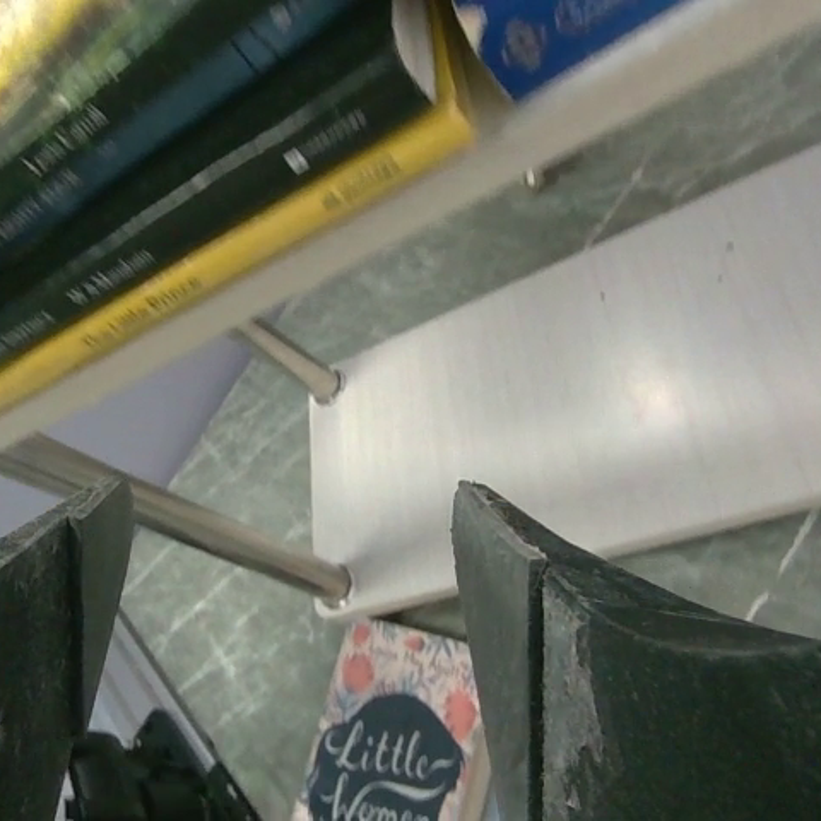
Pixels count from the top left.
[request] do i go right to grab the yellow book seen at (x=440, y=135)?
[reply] yes
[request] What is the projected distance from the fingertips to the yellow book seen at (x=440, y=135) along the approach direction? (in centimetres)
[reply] approximately 7.2 cm
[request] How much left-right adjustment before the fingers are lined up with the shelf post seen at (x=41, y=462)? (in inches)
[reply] 4.6 in left
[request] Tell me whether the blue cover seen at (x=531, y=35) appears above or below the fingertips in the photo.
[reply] above
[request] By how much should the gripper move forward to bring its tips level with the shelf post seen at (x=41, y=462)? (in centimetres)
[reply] approximately 11.1 cm
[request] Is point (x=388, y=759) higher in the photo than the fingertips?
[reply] no
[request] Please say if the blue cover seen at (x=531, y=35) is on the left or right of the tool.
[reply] right
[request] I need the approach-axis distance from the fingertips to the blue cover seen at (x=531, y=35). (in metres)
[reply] approximately 0.080 m
